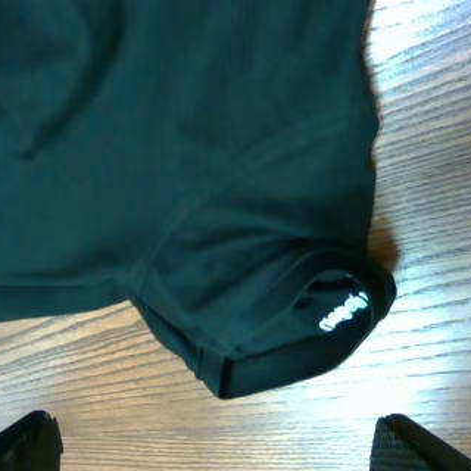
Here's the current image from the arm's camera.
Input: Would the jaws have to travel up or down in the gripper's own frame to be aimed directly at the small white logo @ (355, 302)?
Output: down
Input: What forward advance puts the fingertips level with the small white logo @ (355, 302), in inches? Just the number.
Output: 5.4
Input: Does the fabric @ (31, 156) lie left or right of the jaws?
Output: left
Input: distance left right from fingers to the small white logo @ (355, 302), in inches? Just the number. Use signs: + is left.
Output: -2.7
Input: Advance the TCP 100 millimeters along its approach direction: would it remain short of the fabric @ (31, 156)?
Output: Yes
